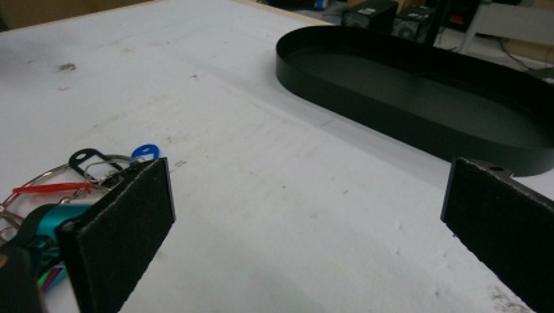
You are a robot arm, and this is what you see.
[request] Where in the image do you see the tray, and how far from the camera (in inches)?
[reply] (x=420, y=91), 12.4 inches
